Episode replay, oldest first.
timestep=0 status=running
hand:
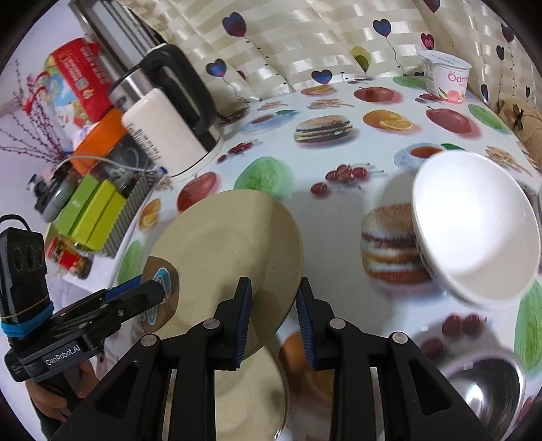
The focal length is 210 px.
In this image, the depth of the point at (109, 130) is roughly 347 mm.
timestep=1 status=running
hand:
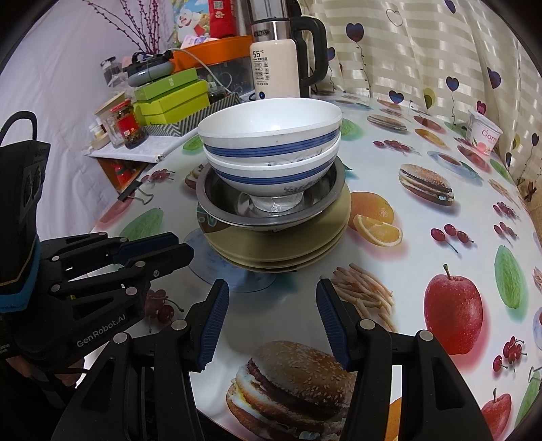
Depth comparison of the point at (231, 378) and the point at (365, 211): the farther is the point at (365, 211).
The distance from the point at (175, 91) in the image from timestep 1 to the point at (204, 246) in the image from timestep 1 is 428 mm.
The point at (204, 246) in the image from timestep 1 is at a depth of 209 mm.
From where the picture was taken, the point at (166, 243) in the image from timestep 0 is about 181 mm away.
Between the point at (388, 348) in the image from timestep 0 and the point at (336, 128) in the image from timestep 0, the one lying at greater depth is the point at (336, 128) in the image from timestep 0.
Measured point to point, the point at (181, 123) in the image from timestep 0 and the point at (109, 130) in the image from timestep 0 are 250 mm apart.
